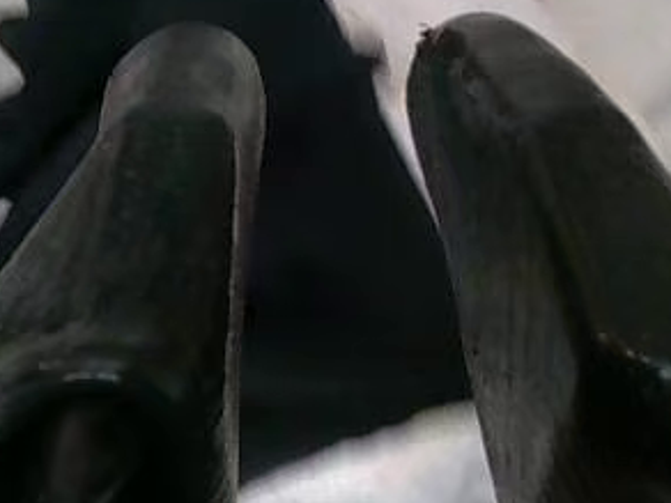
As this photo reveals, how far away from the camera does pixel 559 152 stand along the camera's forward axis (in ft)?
0.220

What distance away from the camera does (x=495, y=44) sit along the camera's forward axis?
0.278ft

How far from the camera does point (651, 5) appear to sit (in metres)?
1.015

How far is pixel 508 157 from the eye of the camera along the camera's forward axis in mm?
70

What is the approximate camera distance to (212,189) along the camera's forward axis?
0.217 ft

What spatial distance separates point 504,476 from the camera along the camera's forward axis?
8.5 centimetres

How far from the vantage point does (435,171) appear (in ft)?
0.300

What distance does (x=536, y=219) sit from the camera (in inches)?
2.63
